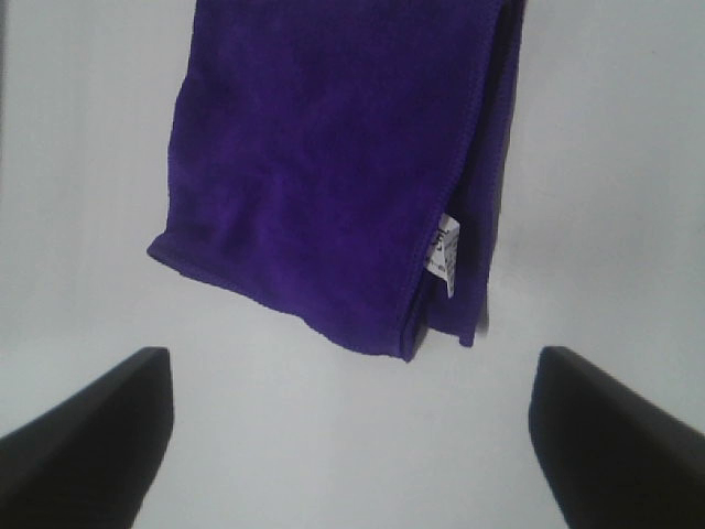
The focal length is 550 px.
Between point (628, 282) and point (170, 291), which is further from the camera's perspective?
point (170, 291)

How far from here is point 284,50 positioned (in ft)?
0.88

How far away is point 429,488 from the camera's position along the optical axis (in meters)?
0.25

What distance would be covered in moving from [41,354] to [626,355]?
1.268 feet

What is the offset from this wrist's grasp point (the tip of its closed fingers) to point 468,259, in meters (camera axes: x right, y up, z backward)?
(0.048, 0.025, -0.109)

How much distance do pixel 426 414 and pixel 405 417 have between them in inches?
0.43

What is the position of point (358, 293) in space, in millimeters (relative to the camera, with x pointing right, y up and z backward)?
(3, -22, -251)

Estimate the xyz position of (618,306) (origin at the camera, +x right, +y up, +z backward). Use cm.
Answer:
(9.9, -2.3, -20.6)

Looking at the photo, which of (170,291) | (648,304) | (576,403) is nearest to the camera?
(576,403)

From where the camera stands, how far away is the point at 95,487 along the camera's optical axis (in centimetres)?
8.6

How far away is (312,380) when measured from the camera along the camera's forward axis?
0.28 meters

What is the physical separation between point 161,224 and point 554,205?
224 millimetres

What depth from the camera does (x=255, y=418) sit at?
12.02 inches

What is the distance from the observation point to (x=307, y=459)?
0.29 metres

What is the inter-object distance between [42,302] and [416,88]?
1.040ft

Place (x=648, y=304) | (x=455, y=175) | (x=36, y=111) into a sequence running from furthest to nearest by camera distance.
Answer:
(x=36, y=111), (x=455, y=175), (x=648, y=304)

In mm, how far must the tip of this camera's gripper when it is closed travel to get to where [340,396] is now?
160

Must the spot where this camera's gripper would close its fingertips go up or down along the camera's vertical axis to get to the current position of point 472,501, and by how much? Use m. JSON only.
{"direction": "down", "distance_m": 0.081}

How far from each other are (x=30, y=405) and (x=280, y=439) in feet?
0.79

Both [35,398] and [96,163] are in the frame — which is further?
[35,398]

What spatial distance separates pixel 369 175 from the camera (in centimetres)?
24.9

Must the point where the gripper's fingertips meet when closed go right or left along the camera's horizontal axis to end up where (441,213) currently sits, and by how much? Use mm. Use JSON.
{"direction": "right", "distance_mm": 36}

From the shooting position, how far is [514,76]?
217mm

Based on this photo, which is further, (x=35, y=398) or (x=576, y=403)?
(x=35, y=398)

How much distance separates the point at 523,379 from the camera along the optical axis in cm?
22.7

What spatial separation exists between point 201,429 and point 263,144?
17.3cm

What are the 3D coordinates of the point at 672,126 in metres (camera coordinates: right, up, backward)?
(0.111, 0.041, -0.193)
